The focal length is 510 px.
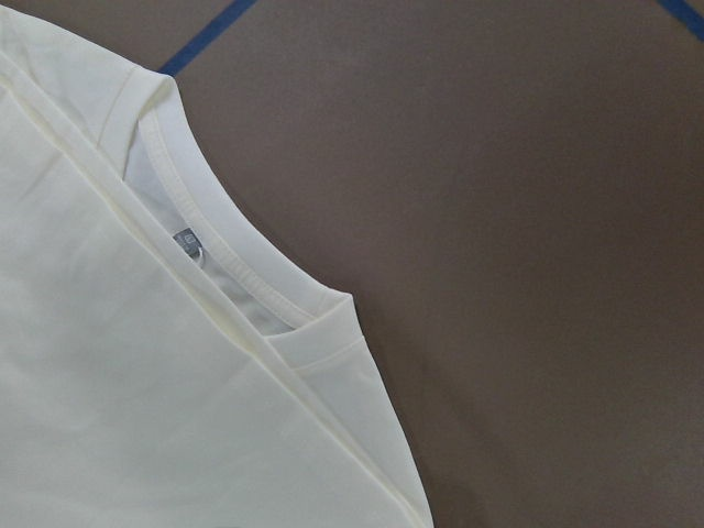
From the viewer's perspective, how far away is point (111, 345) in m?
0.285

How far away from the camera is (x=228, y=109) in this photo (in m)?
0.288

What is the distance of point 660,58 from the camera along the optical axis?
26.8 cm

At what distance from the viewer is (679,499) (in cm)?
24.2

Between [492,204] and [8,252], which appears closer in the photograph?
[492,204]

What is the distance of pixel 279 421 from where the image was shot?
0.271 metres

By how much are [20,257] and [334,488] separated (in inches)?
8.77

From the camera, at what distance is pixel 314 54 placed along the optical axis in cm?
28.8

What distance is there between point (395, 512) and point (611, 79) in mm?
253

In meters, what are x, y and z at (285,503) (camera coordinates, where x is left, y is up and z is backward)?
(0.036, -0.126, -0.267)

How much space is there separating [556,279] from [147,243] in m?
0.221

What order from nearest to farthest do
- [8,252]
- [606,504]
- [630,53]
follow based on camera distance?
[606,504], [630,53], [8,252]

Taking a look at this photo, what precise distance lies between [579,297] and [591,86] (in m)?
0.113

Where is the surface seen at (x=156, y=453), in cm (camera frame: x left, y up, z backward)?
(10.7, -10.4, -27.7)

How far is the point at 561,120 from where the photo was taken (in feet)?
0.889

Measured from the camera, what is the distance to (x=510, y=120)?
0.274 m

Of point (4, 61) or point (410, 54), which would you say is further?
point (4, 61)

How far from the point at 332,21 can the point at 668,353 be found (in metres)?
0.251

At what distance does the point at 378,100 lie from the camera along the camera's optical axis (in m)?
0.282

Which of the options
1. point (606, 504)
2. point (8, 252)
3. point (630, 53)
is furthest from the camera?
point (8, 252)

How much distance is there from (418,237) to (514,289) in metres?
0.056

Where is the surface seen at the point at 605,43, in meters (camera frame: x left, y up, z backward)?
(-0.135, 0.118, -0.272)

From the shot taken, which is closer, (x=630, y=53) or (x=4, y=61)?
(x=630, y=53)
